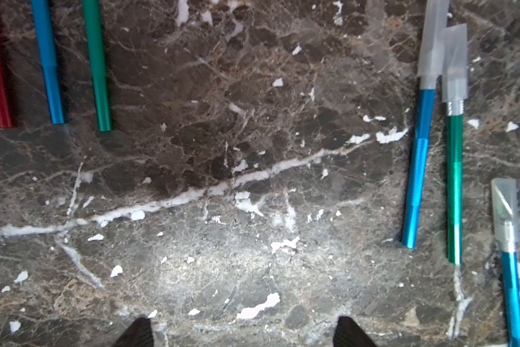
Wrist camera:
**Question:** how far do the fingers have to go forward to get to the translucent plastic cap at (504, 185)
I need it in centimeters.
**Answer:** 9 centimeters

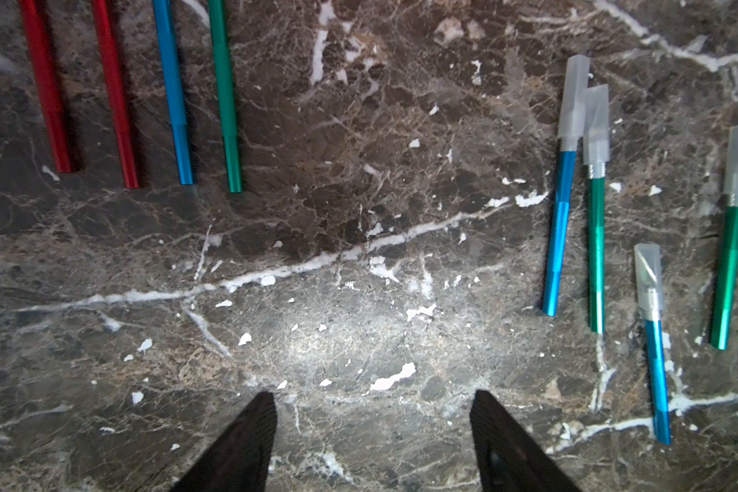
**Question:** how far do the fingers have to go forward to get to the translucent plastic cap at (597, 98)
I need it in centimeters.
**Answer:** 12 centimeters

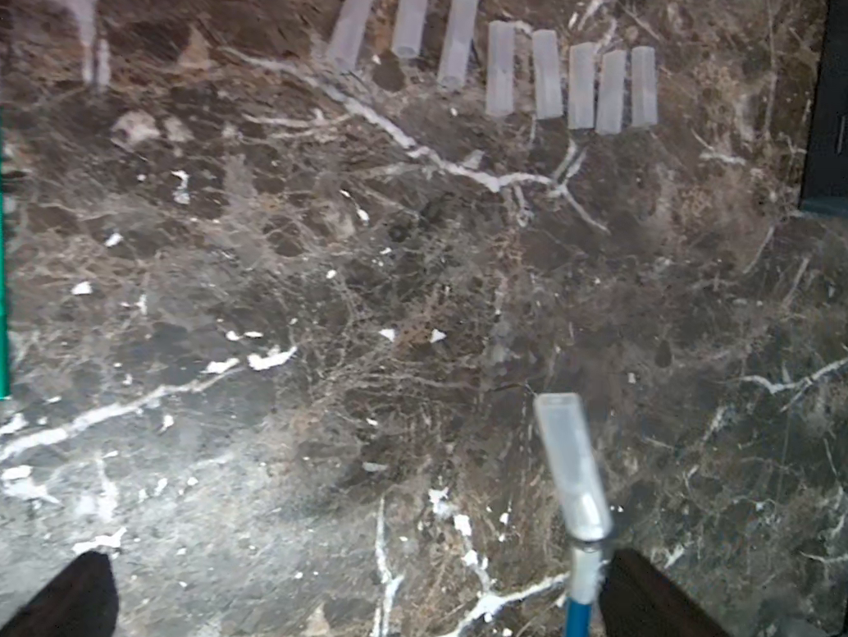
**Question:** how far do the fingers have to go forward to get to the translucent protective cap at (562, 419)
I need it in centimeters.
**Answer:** 6 centimeters

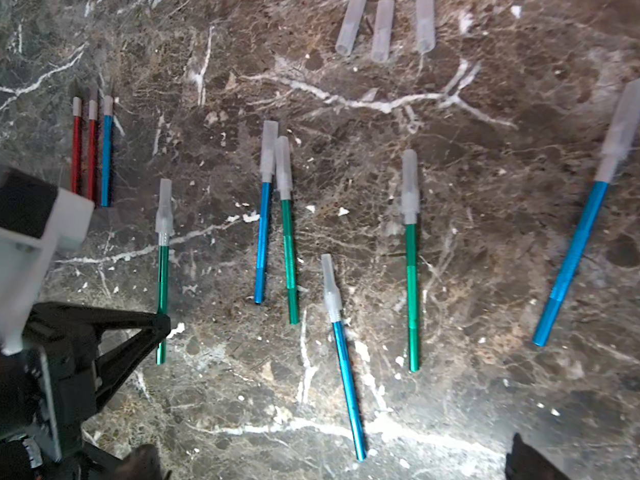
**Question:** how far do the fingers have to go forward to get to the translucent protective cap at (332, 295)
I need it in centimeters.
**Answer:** 16 centimeters

